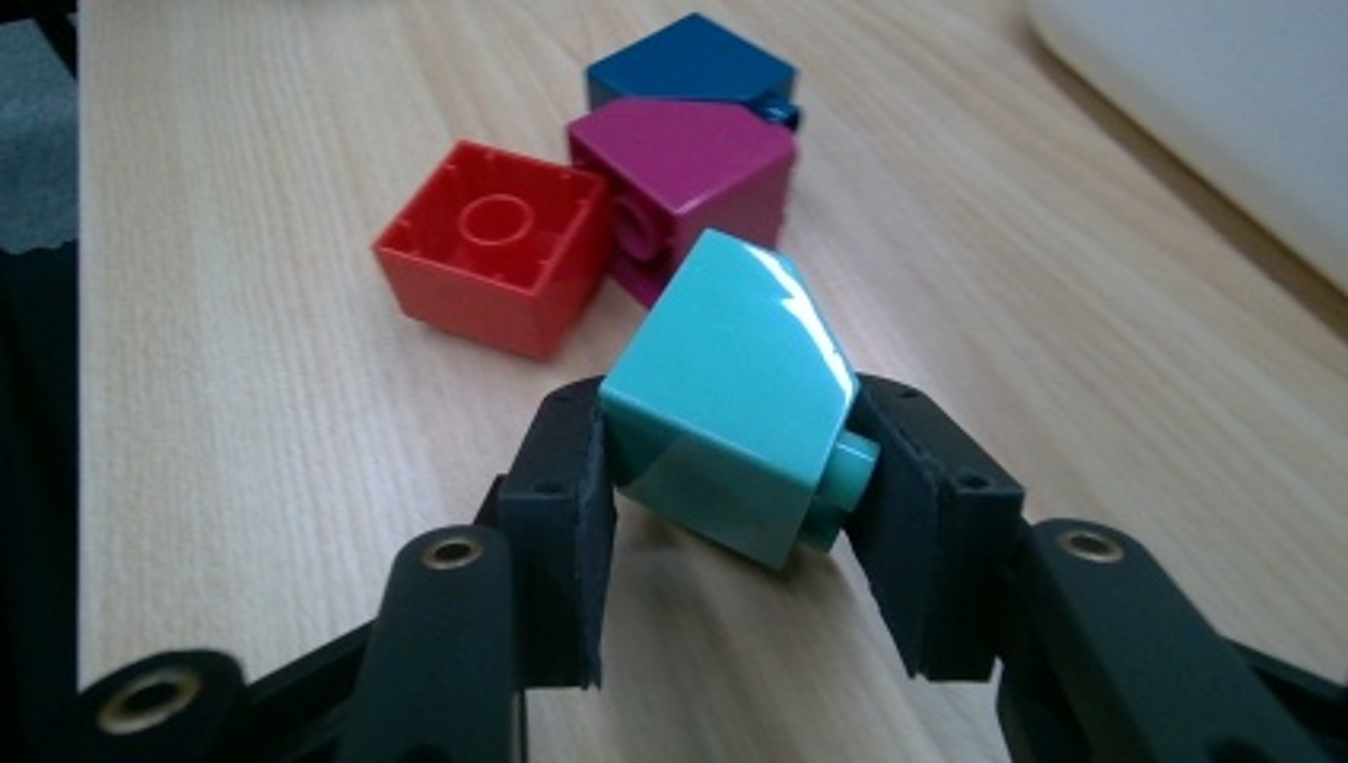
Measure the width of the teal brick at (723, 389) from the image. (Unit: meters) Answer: Somewhere near 0.030m.
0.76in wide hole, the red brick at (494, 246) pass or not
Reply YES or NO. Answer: NO
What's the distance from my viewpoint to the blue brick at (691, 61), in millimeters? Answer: 136mm, roughly.
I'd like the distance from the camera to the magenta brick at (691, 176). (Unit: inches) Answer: Close to 4.6in.
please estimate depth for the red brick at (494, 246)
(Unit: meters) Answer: Depth: 0.120m.
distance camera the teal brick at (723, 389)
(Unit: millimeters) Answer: I'd estimate 76mm.
